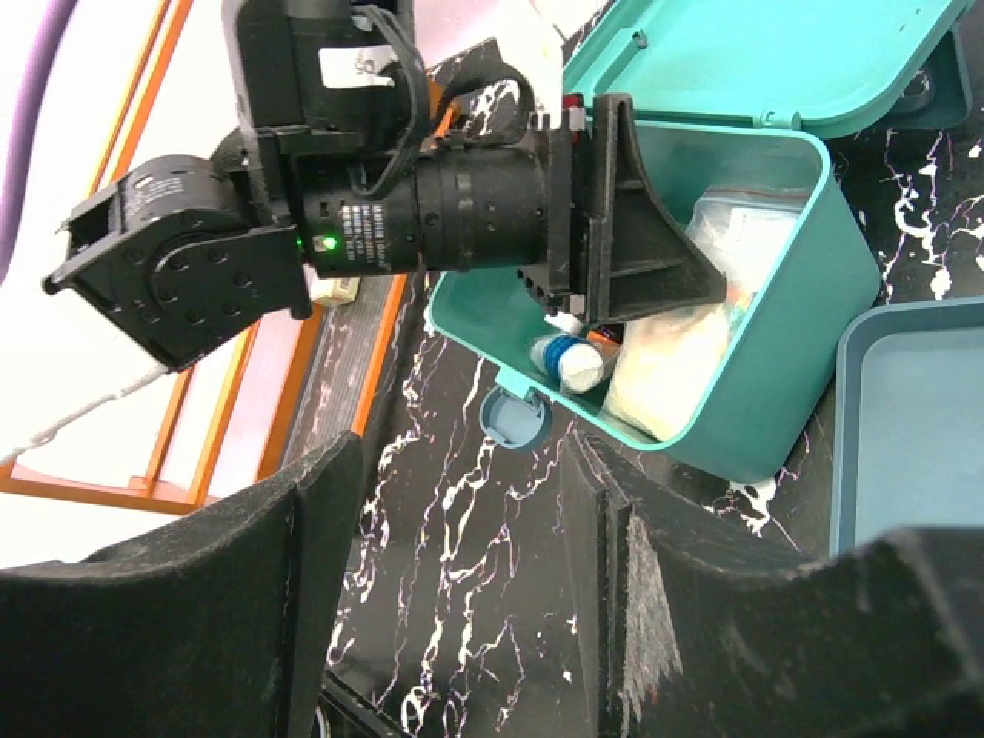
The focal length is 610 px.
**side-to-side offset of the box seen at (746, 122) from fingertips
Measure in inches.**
right: 5.2 in

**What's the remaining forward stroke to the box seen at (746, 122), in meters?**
0.192 m

